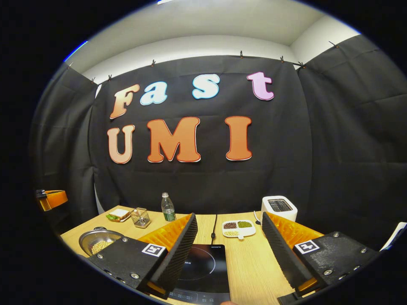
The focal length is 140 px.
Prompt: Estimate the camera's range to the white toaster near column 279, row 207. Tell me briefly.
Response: About 458 millimeters.

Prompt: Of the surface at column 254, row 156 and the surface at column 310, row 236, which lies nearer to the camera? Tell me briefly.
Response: The surface at column 310, row 236, by the look of it.

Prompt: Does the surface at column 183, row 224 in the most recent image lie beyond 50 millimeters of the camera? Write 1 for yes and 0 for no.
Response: 1

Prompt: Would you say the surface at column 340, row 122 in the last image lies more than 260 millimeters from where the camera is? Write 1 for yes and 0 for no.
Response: 1

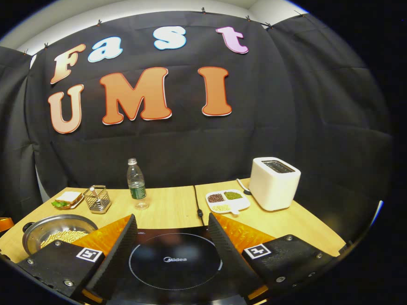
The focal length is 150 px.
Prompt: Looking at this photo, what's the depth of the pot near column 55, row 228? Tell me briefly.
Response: About 257 millimeters from the camera.

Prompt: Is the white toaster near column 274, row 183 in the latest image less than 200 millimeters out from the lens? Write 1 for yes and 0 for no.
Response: 0

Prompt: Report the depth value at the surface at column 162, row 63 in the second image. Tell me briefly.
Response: I'd estimate 680 millimeters.

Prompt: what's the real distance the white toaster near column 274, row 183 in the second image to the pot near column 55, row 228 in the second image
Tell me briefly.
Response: I'd say 798 millimeters.

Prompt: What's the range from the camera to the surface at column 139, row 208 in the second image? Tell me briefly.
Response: Looks like 548 millimeters.

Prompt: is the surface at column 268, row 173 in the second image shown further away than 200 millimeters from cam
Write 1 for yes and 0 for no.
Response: 1

